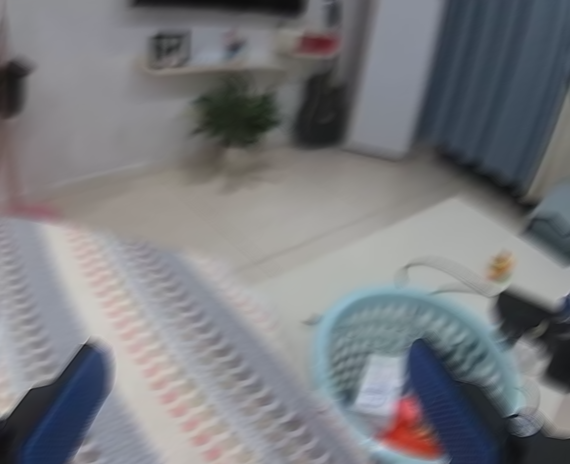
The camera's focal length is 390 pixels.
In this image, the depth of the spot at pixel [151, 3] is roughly 147.6 cm.
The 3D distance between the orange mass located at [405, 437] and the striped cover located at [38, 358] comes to 42.5 cm.
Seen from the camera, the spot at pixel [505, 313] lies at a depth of 17.0 cm.
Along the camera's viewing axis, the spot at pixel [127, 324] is 28.3 cm out.
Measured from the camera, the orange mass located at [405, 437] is 43.1 cm away.
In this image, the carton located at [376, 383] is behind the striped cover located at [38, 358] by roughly 23.9 cm.
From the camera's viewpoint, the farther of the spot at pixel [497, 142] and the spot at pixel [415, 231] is the spot at pixel [497, 142].
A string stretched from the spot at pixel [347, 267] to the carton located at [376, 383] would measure 49.8 cm.
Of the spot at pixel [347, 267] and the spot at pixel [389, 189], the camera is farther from the spot at pixel [389, 189].
